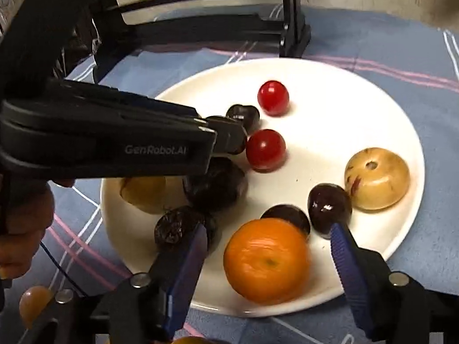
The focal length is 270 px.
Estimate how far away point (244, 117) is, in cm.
24.0
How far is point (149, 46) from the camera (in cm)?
44.9
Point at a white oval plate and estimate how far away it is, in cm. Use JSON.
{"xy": [339, 115], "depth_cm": 24.5}
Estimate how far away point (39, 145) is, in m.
0.059
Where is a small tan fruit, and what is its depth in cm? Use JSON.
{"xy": [378, 179], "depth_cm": 16.3}
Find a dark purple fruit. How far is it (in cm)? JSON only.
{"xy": [329, 201], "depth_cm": 16.2}
